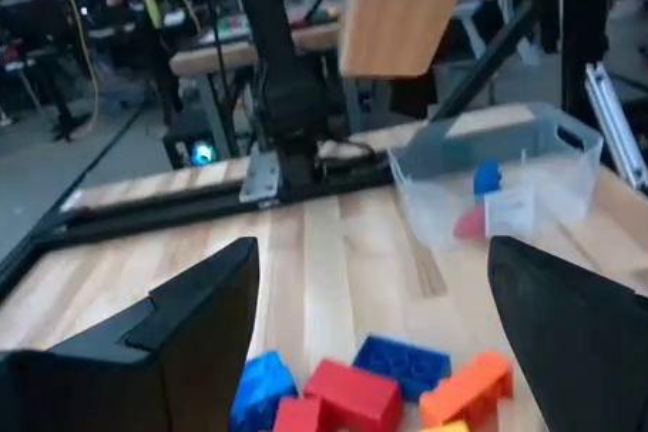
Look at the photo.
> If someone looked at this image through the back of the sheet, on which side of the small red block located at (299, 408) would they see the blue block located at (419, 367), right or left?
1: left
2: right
1
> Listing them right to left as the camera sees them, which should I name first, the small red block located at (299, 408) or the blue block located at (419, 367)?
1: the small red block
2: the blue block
2
